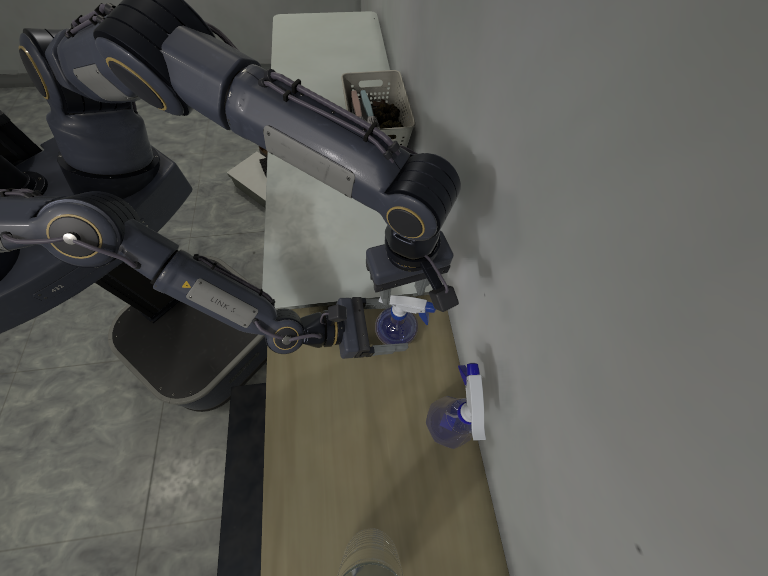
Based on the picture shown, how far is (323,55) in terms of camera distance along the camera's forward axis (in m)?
1.18

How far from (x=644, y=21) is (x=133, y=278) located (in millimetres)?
1258

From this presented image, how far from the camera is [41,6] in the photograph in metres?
1.82

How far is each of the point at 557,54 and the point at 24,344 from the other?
2.04 meters

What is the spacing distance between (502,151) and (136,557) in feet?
5.16

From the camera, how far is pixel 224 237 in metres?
1.67

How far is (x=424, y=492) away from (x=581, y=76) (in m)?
0.63

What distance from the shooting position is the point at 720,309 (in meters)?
0.19

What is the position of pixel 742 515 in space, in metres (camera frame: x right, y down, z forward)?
(0.203, 0.129, 0.188)

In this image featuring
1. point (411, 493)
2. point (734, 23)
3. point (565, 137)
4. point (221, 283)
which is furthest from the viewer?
point (411, 493)

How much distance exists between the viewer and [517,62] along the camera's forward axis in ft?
1.21

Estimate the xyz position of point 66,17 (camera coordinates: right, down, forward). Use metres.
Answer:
(-1.789, -1.524, 1.876)

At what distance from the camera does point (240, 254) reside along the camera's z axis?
5.332 ft

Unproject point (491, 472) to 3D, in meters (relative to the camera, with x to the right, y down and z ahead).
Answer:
(0.189, 0.324, 0.584)

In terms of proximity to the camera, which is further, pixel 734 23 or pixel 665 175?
pixel 665 175

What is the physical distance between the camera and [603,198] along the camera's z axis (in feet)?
0.87

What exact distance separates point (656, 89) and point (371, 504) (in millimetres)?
658

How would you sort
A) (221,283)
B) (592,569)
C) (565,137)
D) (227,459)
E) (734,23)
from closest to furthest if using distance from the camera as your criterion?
(734,23) → (565,137) → (592,569) → (221,283) → (227,459)

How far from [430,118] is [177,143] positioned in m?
1.86

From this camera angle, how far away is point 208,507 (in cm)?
115.5

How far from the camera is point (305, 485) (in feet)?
1.95

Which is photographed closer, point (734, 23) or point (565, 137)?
point (734, 23)

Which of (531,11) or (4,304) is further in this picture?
(4,304)
